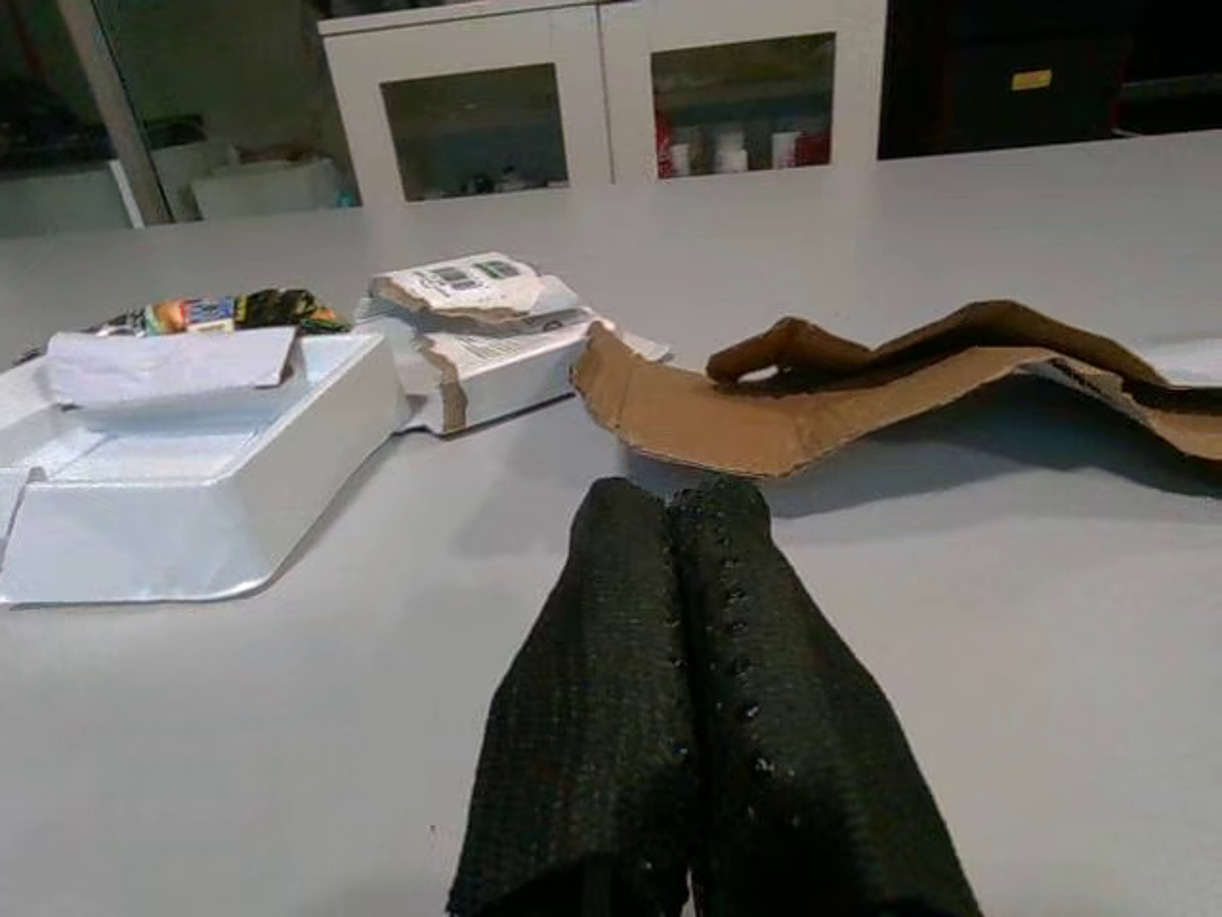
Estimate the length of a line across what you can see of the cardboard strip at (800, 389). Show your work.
Real size ≈ 17.2 cm
Edge pixels: (579, 392), (1184, 384)
Apparent size = √((1184 − 579)² + (392 − 384)²) = 605 px
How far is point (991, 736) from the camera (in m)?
0.14
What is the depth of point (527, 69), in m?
1.00
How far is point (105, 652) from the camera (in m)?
0.19
